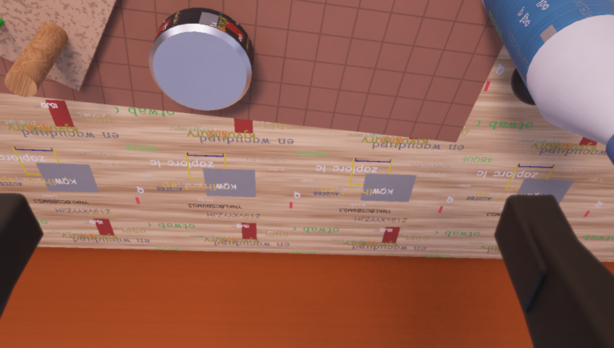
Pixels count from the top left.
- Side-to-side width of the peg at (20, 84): 2.2 centimeters
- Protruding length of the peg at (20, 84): 7.0 centimeters
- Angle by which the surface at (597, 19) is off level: 90 deg
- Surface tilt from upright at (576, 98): 27 deg
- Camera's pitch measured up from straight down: 46 deg
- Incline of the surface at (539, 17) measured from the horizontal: 90 deg
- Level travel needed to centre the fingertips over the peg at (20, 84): 24.3 centimeters
